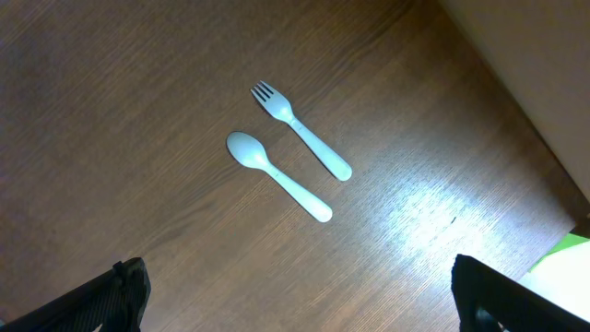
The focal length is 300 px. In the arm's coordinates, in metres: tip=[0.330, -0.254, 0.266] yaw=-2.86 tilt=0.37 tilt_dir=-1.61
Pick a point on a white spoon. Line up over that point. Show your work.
White spoon: at (246, 148)
Going straight down, the gripper lands at: (265, 176)
Offset right in the picture ≈ -0.023 m
Offset up in the picture ≈ 0.035 m
Picture right, in the arm's axes = (cos(yaw), sin(yaw)) = (cos(-2.86), sin(-2.86)) = (-0.961, -0.278)
Picture up, in the arm's axes = (-sin(yaw), cos(yaw)) = (0.278, -0.961)
Move = offset right × picture right + offset up × picture up = -0.023 × (-0.961, -0.278) + 0.035 × (0.278, -0.961) = (0.032, -0.027) m
New position = tip + move = (0.330, -0.254) + (0.032, -0.027) = (0.362, -0.281) m
Distance to move = √(0.032² + (-0.027)²) = 0.042 m
Lined up already (within 0.02 m)? 0.042 ≥ 0.02, so no
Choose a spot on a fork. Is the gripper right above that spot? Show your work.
Fork: at (269, 97)
Going straight down, the gripper lands at: (265, 176)
Offset right in the picture ≈ 0.005 m
Offset up in the picture ≈ 0.095 m
Picture right, in the arm's axes = (cos(yaw), sin(yaw)) = (cos(-2.86), sin(-2.86)) = (-0.961, -0.278)
Picture up, in the arm's axes = (-sin(yaw), cos(yaw)) = (0.278, -0.961)
Move = offset right × picture right + offset up × picture up = 0.005 × (-0.961, -0.278) + 0.095 × (0.278, -0.961) = (0.022, -0.093) m
New position = tip + move = (0.330, -0.254) + (0.022, -0.093) = (0.352, -0.347) m
Distance to move = √(0.022² + (-0.093)²) = 0.096 m
Lined up (within 0.02 m)? 0.096 ≥ 0.02, so no
